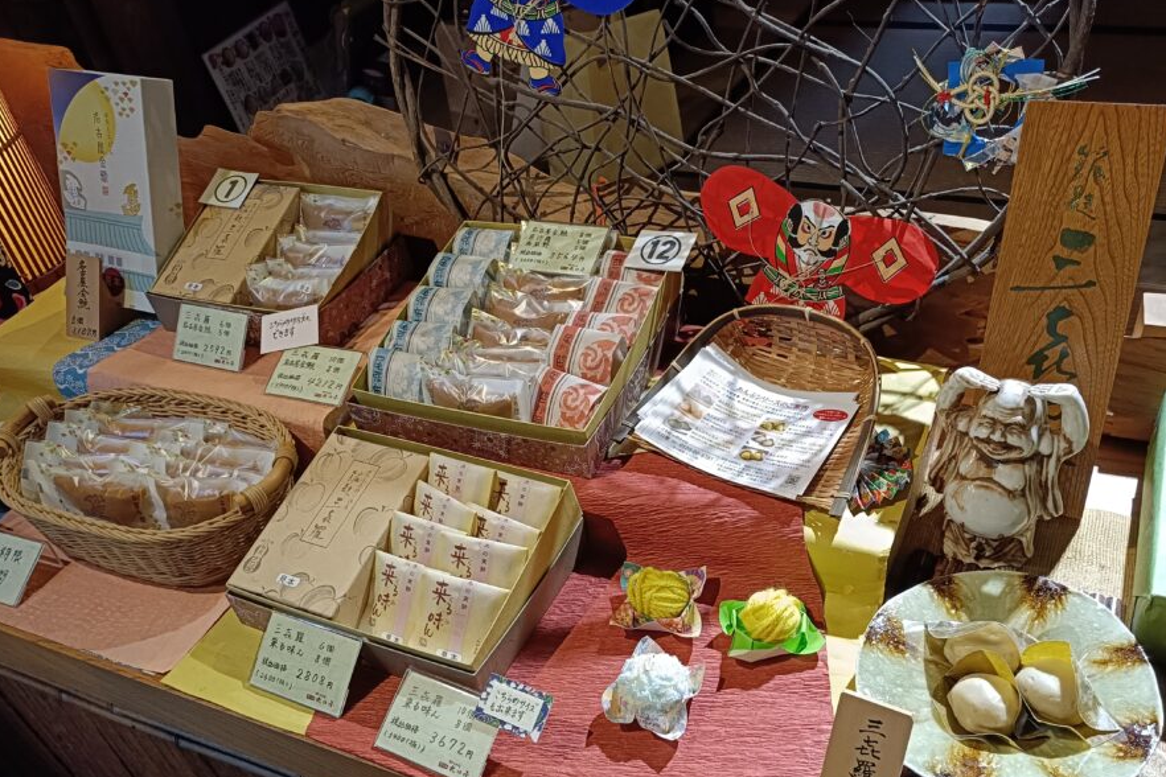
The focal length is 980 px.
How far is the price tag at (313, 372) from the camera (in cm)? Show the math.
Opposite edges: (276, 366), (352, 381)
Actual size ≈ 8.4 cm
Size in pixels = √((352 − 276)² + (381 − 366)²) = 77 px
Depth = focal length × actual size ÷ size in pixels = 980 × 8.4 ÷ 77 = 106.9 cm
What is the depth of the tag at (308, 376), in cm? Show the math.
Opposite edges: (275, 367), (352, 381)
Actual size ≈ 8.4 cm
Size in pixels = √((352 − 275)² + (381 − 367)²) = 78 px
Depth = focal length × actual size ÷ size in pixels = 980 × 8.4 ÷ 78 = 105.5 cm
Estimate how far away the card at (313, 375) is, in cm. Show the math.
Opposite edges: (275, 366), (352, 381)
Actual size ≈ 8.4 cm
Size in pixels = √((352 − 275)² + (381 − 366)²) = 78 px
Depth = focal length × actual size ÷ size in pixels = 980 × 8.4 ÷ 78 = 105.5 cm
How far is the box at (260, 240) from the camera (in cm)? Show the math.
Opposite edges: (176, 248), (410, 265)
Actual size ≈ 27.9 cm
Size in pixels = √((410 − 176)² + (265 − 248)²) = 235 px
Depth = focal length × actual size ÷ size in pixels = 980 × 27.9 ÷ 235 = 116.3 cm
